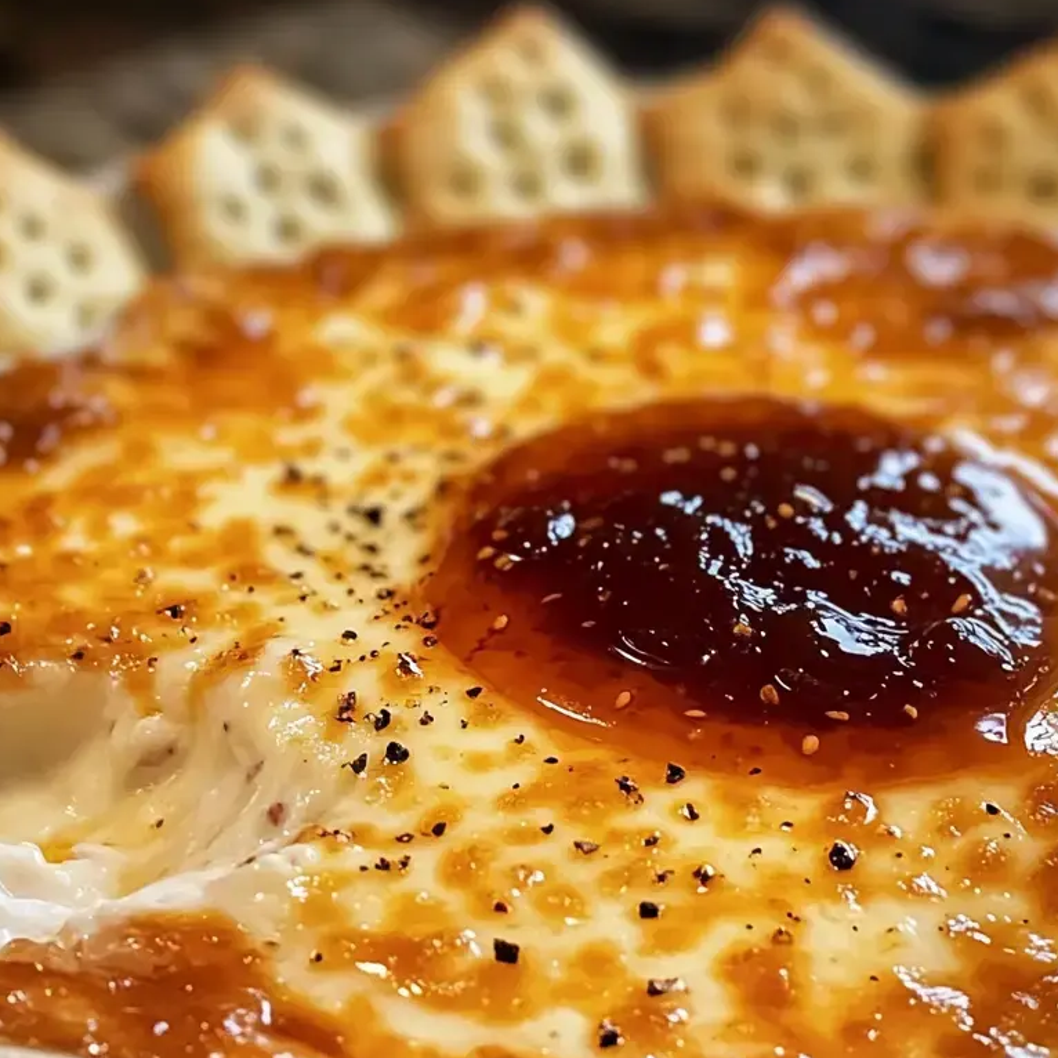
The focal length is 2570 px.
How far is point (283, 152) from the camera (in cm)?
44.4
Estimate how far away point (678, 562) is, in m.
0.331
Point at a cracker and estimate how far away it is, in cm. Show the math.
Position in the image: (789, 123)
Opposite edges: (645, 123), (921, 123)
Size in the image = 921 - 645 = 276 px
Actual size ≈ 4.9 cm
Depth = focal length × actual size / size in the image = 2570 × 4.9 / 276 = 45.6 cm
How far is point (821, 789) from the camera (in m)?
0.312
